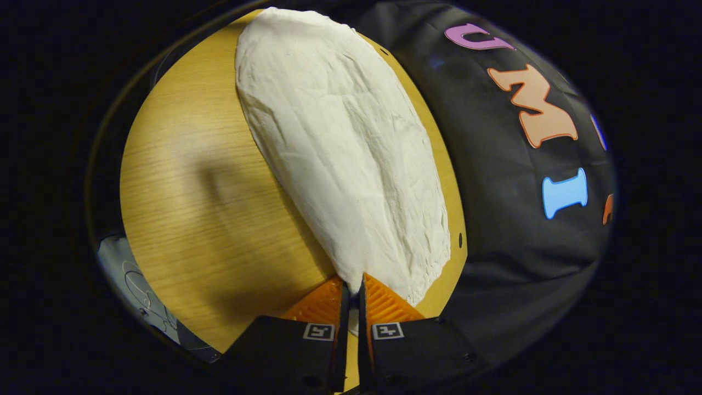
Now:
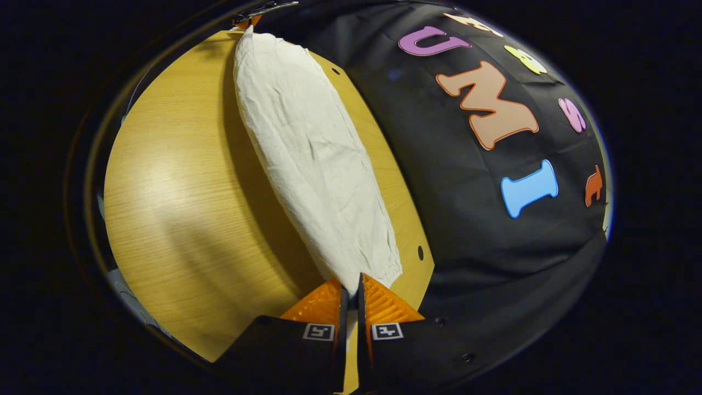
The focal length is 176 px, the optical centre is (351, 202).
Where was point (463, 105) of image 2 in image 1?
[513, 101]
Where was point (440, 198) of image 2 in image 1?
[485, 189]
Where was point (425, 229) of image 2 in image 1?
[465, 217]
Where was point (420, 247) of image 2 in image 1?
[460, 234]
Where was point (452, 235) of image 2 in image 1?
[490, 227]
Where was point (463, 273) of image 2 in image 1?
[493, 267]
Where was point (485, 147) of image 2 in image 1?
[532, 145]
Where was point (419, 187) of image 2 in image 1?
[467, 175]
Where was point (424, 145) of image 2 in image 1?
[475, 134]
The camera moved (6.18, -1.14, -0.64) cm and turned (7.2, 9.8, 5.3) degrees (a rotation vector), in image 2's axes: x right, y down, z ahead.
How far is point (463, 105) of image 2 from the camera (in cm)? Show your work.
Same point in image 1: (513, 101)
Lens distortion: too large to triangulate
Estimated depth: about 44.4 cm
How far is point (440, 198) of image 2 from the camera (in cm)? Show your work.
Same point in image 1: (485, 189)
Lens distortion: too large to triangulate
Estimated depth: about 59.7 cm
